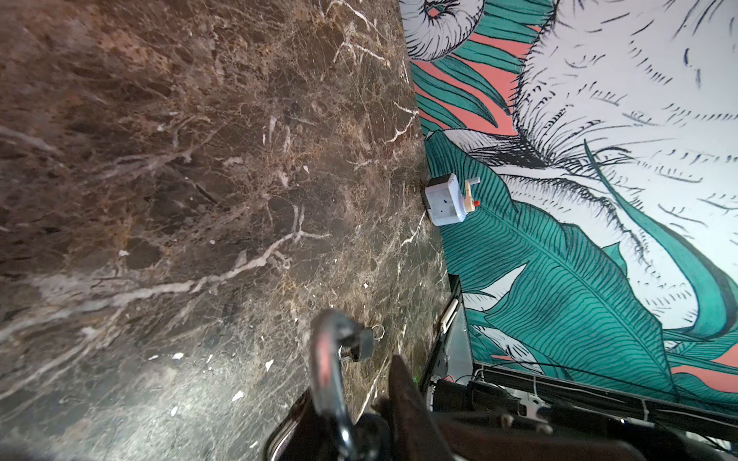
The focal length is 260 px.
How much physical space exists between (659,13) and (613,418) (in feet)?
1.887

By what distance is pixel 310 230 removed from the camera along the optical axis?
254 millimetres

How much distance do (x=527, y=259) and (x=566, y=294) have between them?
4.29 inches

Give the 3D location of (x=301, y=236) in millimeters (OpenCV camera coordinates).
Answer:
(-56, 13, 245)

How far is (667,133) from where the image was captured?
0.420m

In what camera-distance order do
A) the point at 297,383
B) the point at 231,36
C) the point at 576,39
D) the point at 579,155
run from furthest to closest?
the point at 579,155, the point at 576,39, the point at 297,383, the point at 231,36

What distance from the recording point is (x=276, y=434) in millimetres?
209

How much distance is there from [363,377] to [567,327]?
0.570m

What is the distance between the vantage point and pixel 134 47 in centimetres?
14.8

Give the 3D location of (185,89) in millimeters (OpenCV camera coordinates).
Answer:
(-114, -81, 169)

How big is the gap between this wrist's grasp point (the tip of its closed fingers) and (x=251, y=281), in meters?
0.135

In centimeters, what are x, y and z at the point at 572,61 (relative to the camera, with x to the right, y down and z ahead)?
(36.5, -25.9, 44.6)

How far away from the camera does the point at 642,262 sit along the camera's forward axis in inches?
19.48

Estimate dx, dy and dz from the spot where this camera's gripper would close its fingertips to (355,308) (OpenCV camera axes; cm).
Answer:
(-0.7, 4.5, 21.5)

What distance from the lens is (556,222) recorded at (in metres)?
0.542

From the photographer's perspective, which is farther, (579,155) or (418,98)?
(418,98)

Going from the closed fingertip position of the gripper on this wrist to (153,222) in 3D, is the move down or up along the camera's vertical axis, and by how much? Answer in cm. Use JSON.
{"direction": "up", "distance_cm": 5.1}

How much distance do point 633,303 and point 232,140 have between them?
0.761 m

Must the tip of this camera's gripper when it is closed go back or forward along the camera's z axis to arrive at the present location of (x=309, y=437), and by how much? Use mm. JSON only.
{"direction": "back", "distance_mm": 34}

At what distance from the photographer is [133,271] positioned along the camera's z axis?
14.2 cm

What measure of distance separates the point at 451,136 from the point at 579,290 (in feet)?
1.388

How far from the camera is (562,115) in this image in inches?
18.79

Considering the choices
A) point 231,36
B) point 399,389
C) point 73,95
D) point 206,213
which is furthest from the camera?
point 231,36

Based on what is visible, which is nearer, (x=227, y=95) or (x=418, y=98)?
(x=227, y=95)

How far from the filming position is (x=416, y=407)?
0.068m

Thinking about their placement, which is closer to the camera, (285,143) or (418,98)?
(285,143)

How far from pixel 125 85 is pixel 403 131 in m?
0.382
